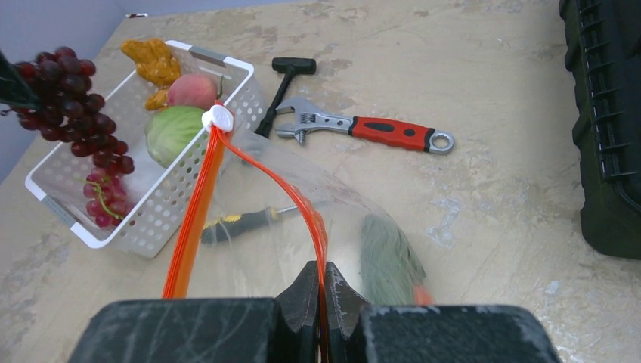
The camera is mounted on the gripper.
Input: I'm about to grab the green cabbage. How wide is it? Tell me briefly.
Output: Around 0.083 m, I'd say.
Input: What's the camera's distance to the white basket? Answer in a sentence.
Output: Its depth is about 0.393 m.
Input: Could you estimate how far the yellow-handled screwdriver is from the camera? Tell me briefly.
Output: 0.427 m, roughly.
